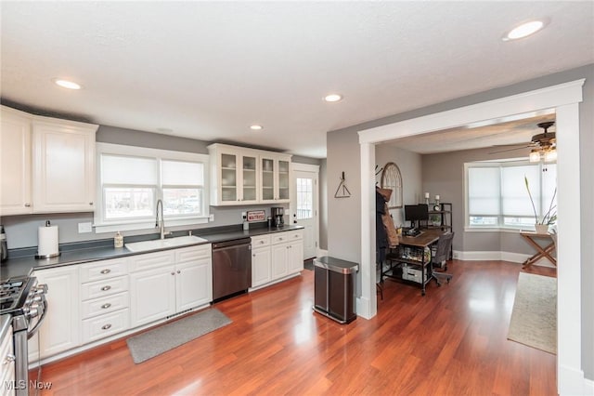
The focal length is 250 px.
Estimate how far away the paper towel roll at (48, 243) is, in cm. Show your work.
Endpoints: (48, 226), (48, 258)
Real size ≈ 32.7 cm
Size in pixels = 258 − 226 = 32 px
Distance from the camera = focal length × real size ÷ size in pixels = 250 × 32.7 ÷ 32 = 255.5 cm
